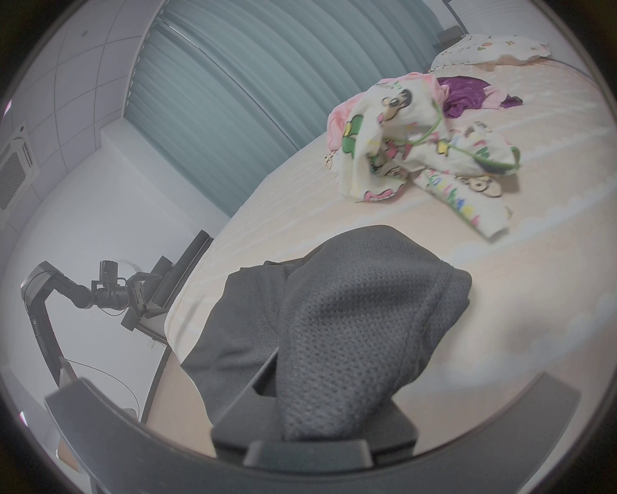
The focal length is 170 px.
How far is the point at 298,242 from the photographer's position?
25.0 centimetres

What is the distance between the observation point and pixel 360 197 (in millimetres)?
194

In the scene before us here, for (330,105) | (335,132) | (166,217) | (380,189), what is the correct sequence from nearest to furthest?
(380,189), (335,132), (330,105), (166,217)

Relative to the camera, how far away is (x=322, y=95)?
1.076 m

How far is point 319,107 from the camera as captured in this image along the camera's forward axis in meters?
1.165

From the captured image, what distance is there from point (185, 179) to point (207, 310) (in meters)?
2.630

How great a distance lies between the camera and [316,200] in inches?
12.16

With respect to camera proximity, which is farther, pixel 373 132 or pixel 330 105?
pixel 330 105

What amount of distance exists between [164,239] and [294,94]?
7.860 ft

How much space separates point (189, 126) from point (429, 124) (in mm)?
2417

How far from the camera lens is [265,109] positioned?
1.243m

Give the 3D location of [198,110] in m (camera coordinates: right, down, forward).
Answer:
(-1.201, -1.493, 1.283)

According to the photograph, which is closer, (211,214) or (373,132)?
(373,132)

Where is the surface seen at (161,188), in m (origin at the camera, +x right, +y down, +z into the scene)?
(-2.026, -0.815, 1.766)

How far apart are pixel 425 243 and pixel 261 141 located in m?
1.860

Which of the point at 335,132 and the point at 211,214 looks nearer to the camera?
the point at 335,132

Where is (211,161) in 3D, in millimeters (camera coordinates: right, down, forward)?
(-1229, -1090, 1789)

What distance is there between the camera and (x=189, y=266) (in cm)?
191.4

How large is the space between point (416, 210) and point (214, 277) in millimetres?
517

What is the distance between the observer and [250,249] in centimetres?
38.3

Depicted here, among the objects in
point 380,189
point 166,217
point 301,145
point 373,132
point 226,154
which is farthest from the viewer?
point 166,217

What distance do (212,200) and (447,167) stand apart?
2827mm

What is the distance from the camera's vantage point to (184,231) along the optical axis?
7.115ft
